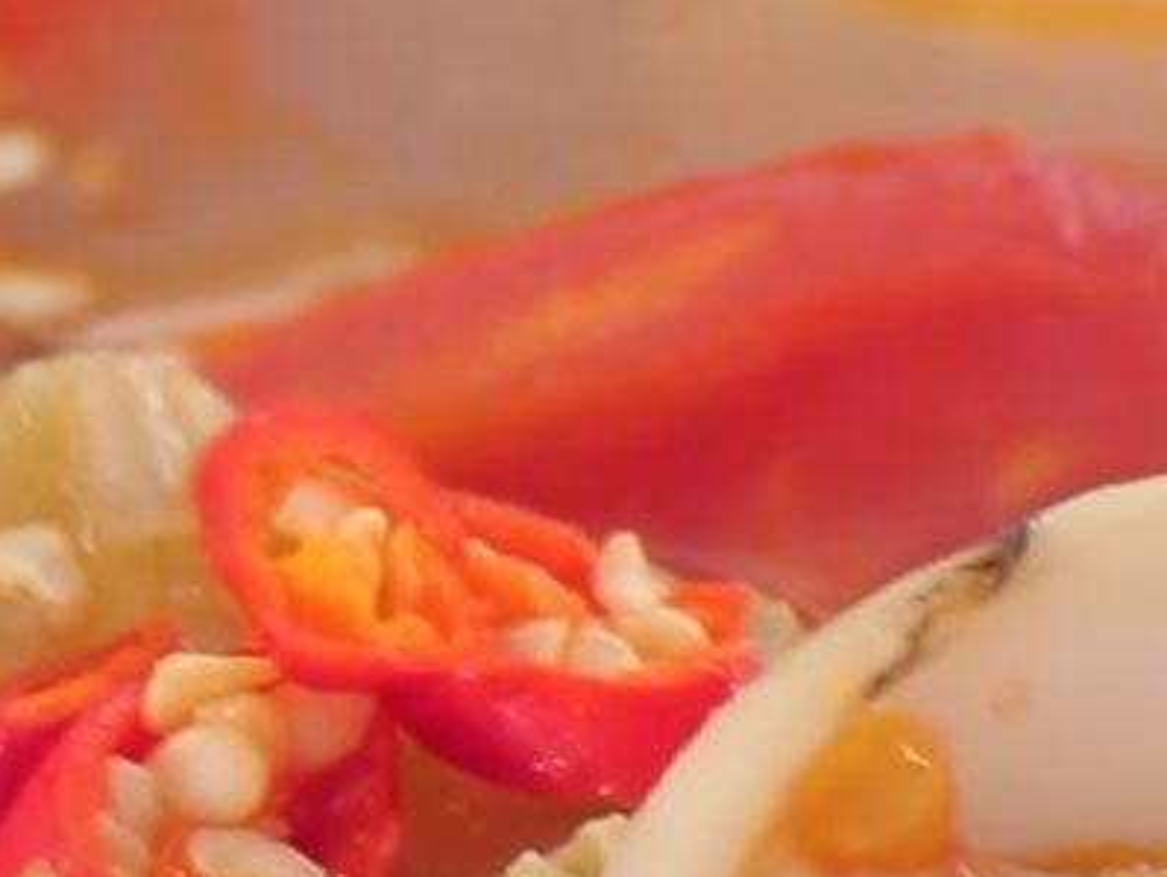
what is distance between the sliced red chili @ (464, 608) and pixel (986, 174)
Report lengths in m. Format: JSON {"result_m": 0.032}
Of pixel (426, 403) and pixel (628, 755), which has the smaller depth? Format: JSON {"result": "pixel (628, 755)"}
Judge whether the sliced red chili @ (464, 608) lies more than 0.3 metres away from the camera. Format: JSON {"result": false}
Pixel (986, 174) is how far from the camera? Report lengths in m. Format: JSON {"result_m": 0.198}
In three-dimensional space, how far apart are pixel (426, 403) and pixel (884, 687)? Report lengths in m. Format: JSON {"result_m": 0.040}
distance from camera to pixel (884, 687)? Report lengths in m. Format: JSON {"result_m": 0.161}
